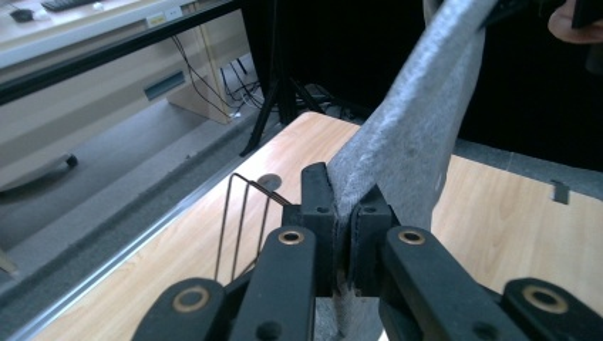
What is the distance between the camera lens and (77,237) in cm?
128.4

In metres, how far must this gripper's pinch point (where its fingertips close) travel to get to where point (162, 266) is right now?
0.451

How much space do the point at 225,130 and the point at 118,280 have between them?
1.384 meters

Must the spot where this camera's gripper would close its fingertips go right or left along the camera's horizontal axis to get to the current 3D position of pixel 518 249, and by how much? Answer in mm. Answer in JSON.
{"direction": "right", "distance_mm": 307}

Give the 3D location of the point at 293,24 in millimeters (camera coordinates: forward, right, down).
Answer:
(1517, -41, -720)

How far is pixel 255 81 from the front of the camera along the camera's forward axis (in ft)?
7.152

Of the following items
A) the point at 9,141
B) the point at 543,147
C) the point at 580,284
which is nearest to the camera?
the point at 580,284

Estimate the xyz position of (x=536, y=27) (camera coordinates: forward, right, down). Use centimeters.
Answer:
(98.5, 75.6, -46.1)

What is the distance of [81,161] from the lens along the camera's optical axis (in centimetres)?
166.1

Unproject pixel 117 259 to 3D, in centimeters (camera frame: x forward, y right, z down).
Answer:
(118.3, -71.3, 34.2)

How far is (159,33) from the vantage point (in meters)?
0.996

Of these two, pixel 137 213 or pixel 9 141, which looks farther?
pixel 137 213

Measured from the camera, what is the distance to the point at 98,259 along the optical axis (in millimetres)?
1198

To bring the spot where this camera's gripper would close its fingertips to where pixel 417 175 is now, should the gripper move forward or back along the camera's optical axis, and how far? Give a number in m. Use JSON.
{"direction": "forward", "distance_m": 0.052}

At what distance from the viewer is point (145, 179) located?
151.4cm

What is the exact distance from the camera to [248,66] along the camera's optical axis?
93.40 inches

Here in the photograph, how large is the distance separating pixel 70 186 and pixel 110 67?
0.694 metres

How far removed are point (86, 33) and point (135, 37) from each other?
29.2 centimetres

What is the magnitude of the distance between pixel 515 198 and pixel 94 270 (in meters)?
1.357

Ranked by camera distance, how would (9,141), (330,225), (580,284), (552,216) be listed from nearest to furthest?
(330,225) → (580,284) → (552,216) → (9,141)

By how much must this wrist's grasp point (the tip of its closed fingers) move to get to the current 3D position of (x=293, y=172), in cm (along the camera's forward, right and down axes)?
(49.6, -2.6, -0.4)

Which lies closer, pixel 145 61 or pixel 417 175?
pixel 417 175

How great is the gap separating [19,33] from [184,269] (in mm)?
1079

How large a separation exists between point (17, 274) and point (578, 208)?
171.7 centimetres

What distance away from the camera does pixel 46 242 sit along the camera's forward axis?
128.2 centimetres

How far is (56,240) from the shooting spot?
50.45 inches

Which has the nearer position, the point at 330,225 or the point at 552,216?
the point at 330,225
